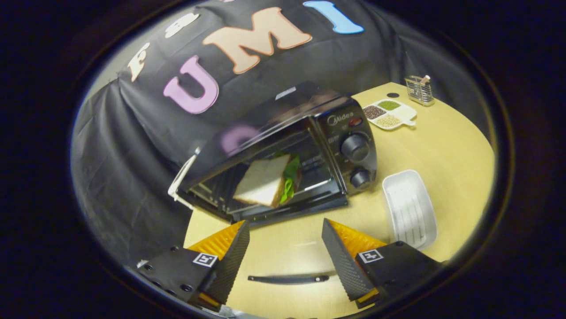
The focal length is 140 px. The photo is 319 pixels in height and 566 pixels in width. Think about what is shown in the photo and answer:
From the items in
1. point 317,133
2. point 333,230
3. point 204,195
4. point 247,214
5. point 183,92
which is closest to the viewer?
point 333,230

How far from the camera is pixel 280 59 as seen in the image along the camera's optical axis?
414mm

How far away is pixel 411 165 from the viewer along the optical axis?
0.21m

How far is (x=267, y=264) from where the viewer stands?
0.745ft

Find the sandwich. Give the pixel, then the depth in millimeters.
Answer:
(265, 180), 232 millimeters

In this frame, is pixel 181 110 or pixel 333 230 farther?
pixel 181 110

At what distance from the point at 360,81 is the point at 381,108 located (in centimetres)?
24.2

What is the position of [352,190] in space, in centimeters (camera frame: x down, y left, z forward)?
(4.9, -11.1, 22.4)

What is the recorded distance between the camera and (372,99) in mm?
425

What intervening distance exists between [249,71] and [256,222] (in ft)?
1.97

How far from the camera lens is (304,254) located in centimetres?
21.5

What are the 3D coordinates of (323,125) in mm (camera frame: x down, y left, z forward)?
(-46, -37, 138)

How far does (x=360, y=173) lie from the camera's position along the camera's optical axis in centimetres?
18.7

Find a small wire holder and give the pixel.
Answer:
[419, 90]

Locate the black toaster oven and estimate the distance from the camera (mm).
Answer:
(345, 133), 146 mm

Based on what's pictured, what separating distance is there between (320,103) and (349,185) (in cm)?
14.9

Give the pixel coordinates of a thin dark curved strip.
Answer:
(288, 278)

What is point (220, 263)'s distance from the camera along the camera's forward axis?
0.06 m

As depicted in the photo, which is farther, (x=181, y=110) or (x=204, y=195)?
(x=181, y=110)

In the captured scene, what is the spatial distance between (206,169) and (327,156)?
0.547ft

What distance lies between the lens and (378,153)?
10.98 inches

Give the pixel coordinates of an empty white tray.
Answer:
(409, 208)
